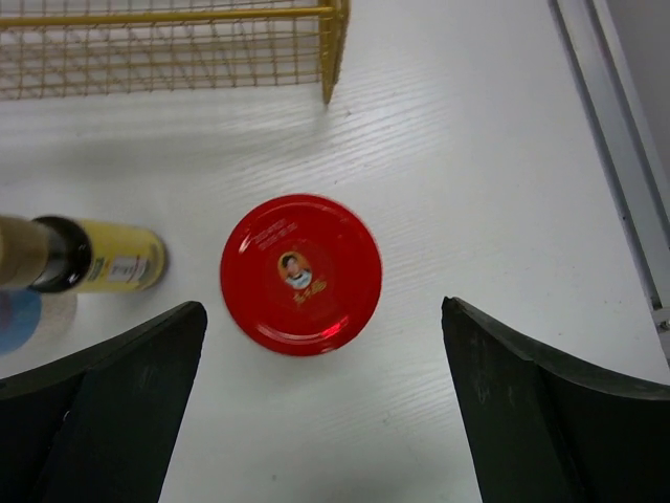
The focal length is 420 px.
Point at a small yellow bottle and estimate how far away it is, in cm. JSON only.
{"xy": [49, 254], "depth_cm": 16.4}
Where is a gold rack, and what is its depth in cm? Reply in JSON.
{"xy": [64, 47], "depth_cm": 29.0}
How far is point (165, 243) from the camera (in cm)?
29.1
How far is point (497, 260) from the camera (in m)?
0.309
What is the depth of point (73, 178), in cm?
28.9
